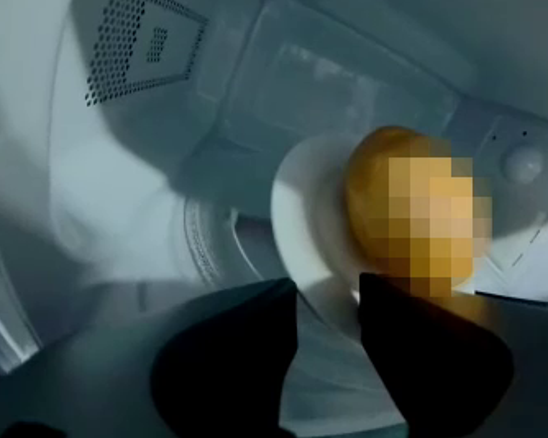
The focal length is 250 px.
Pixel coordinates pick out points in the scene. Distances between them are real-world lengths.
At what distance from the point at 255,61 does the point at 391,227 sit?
0.764ft

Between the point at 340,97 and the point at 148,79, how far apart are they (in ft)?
0.697

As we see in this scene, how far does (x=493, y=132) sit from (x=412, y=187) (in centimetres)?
21.8

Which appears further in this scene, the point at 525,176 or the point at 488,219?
the point at 488,219

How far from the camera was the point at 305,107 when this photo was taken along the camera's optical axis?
26.9cm

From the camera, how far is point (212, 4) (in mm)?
145

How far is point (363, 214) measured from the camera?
0.344ft

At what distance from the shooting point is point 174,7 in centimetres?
10.8

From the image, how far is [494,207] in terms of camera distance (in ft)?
0.605

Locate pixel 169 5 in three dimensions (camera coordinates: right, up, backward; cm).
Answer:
(-6.4, 11.1, -10.3)

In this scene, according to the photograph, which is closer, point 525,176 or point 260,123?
point 525,176

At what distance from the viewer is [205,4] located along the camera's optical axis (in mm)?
138

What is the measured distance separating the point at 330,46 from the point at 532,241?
28.1cm

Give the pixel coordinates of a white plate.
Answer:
(299, 223)

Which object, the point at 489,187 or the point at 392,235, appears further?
the point at 489,187

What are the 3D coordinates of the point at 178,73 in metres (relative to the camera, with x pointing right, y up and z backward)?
(-0.078, 0.107, -0.168)

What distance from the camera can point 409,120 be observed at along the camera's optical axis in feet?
0.887

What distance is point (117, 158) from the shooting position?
0.120 metres
